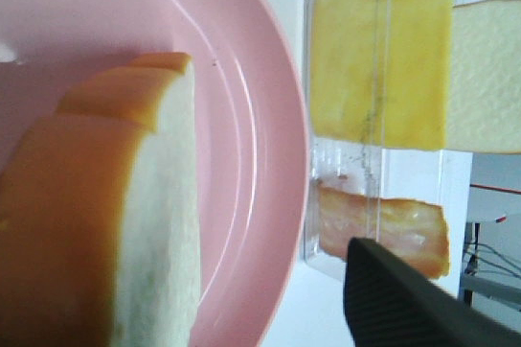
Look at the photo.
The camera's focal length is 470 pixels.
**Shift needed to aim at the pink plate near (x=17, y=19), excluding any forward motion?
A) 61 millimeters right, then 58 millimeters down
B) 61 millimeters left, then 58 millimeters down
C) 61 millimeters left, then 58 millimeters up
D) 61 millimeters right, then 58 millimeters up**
C

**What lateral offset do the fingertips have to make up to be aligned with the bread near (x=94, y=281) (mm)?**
16 millimeters left

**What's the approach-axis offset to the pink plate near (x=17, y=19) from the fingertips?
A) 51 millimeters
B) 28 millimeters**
A

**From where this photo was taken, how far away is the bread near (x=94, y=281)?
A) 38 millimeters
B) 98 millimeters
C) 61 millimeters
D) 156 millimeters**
C

